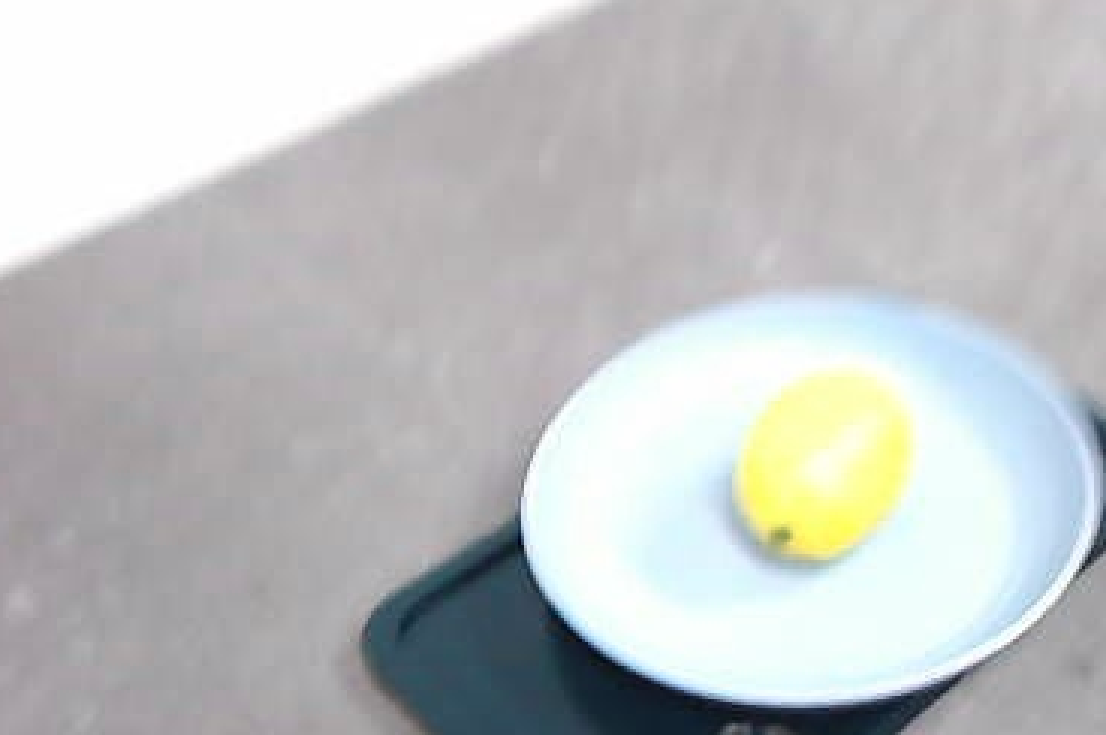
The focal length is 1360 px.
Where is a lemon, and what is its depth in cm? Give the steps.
Pixel: (824, 462)
Opposite edges: (755, 532), (896, 392)
Size in pixels = sqrt((896 - 755)**2 + (532 - 392)**2) = 199 px
Physical size ~ 7.2 cm
Depth = focal length * physical size / size in pixels = 1360 * 7.2 / 199 = 49.2 cm
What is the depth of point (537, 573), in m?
0.466
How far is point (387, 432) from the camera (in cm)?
57.7
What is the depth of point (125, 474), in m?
0.566
